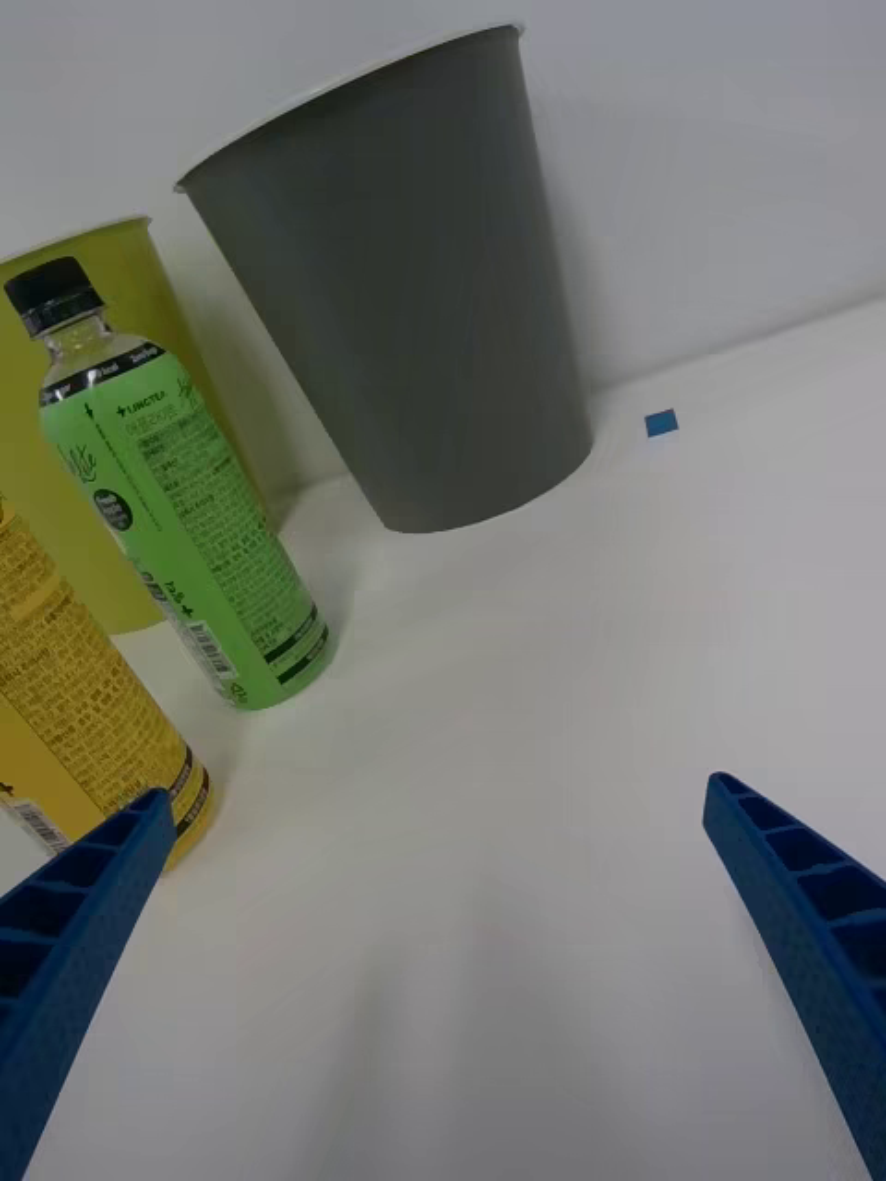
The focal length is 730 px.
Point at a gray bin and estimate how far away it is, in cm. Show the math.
Position in the image: (418, 296)
Endpoints: (337, 85), (541, 491)
Size in pixels = sqrt((541 - 337)^2 + (491 - 85)^2) = 454 px
Actual size ≈ 22.8 cm
Distance from the camera = focal length * actual size / size in pixels = 730 * 22.8 / 454 = 36.7 cm
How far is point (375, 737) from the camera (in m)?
0.300
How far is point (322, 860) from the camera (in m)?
0.252
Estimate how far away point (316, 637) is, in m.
0.355
